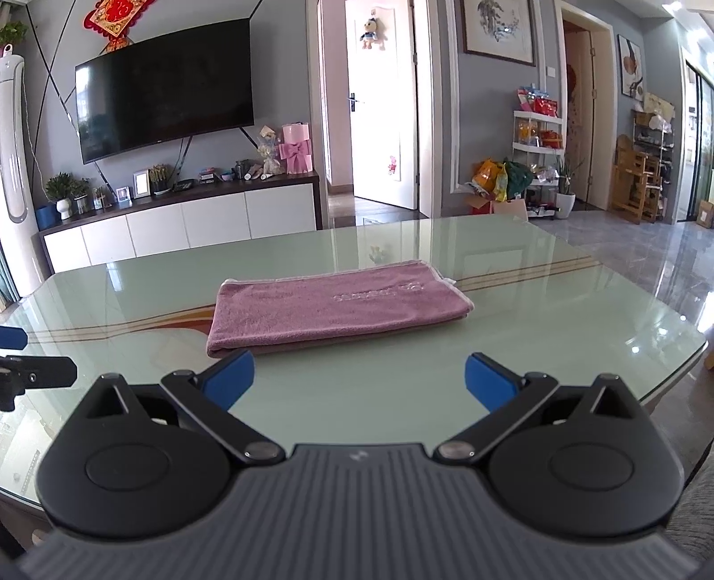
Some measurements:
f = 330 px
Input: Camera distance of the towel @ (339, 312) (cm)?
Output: approximately 39.3 cm
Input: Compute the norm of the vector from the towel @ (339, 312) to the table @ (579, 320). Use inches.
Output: approximately 13.1 in
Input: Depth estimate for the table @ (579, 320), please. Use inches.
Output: approximately 15.4 in
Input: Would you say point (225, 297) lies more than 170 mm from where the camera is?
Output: yes
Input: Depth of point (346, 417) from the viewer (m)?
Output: approximately 0.265 m
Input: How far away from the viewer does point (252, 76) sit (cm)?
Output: approximately 164.9 cm
